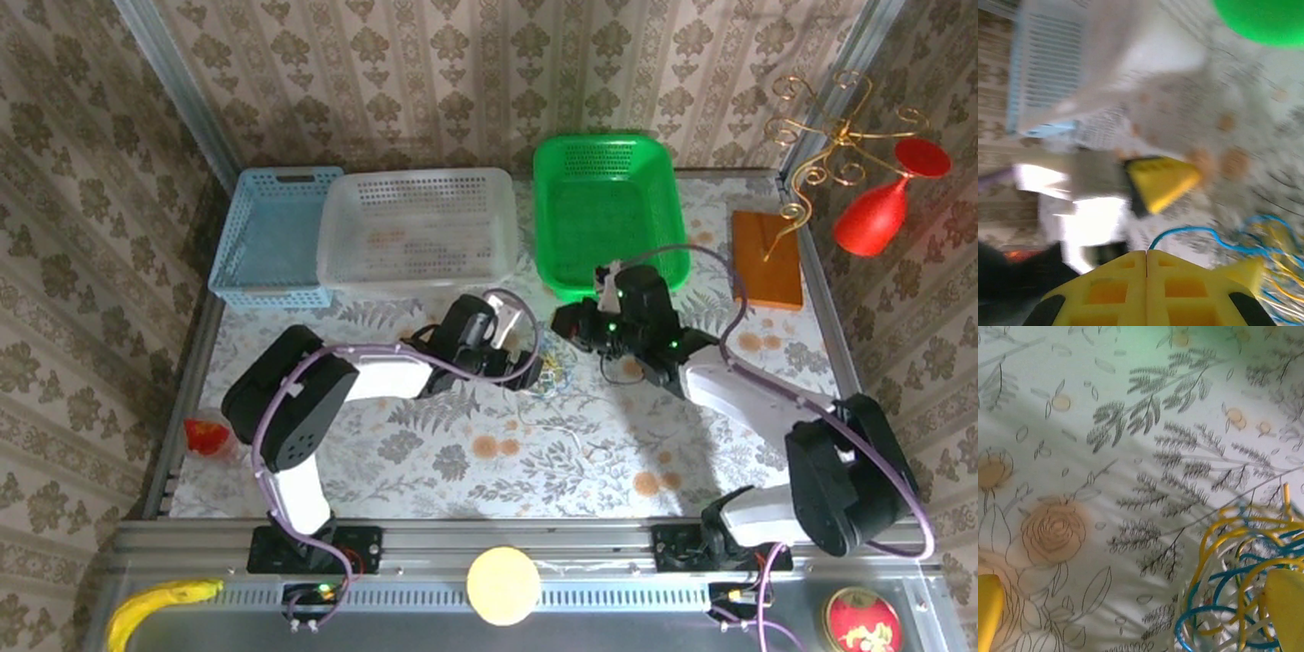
- Of point (x=994, y=585) and point (x=1099, y=348), which one is farther from the camera?
- Point (x=1099, y=348)
- Estimate depth: point (x=1203, y=591). In cm, please.
- 12.1 cm
- State how much farther from the camera point (x=1167, y=574) is than point (x=1005, y=630). In cm, please.
- 2.2 cm
- Tell me how far into the scene point (x=1114, y=418) sits, measured from the camera. In cm, please.
- 13.7 cm
